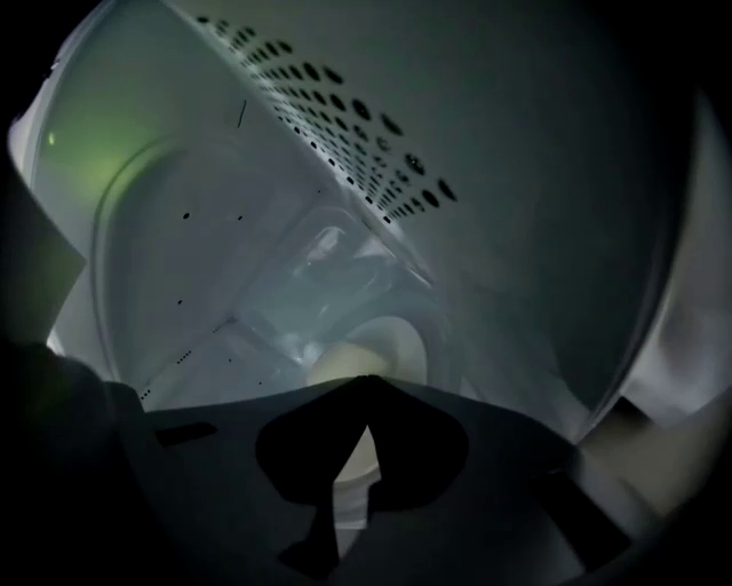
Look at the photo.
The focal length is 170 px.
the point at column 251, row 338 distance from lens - 283 mm
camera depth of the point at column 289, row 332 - 311 mm
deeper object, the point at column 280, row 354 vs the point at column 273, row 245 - the point at column 280, row 354
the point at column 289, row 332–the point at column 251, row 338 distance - 77 mm
